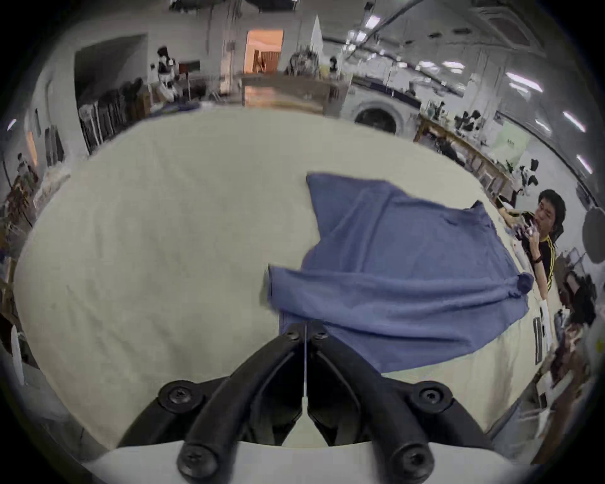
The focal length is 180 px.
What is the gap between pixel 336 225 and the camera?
259 millimetres

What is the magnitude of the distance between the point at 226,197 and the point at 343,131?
551 mm

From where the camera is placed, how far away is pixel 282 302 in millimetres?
180

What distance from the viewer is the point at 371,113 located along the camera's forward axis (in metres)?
1.080

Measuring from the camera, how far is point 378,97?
94.4 cm

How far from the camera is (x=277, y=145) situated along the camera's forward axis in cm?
39.6

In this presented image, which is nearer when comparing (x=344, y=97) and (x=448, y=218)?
(x=448, y=218)

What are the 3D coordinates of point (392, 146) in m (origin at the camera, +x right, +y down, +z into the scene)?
(0.361, -0.388, 0.597)

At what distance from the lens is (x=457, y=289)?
201 millimetres

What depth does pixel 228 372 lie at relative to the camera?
13.1 cm

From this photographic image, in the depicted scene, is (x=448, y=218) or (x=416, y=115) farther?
(x=416, y=115)

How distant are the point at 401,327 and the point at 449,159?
1.185 meters

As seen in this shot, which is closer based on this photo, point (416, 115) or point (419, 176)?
point (419, 176)

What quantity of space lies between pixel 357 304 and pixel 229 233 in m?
0.180

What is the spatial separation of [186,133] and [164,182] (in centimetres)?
26.9

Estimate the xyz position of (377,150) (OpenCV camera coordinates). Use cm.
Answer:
(24.8, -30.6, 51.4)

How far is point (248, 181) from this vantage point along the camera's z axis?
0.285 metres

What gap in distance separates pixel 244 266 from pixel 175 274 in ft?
0.276

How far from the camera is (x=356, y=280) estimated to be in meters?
0.205

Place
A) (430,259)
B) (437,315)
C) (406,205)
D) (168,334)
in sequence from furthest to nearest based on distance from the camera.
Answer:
(406,205), (430,259), (437,315), (168,334)

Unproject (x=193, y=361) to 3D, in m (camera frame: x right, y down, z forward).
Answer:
(-0.106, 0.115, 0.128)

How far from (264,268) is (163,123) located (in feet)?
2.424

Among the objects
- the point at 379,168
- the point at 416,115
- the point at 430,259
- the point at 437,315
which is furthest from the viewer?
the point at 416,115
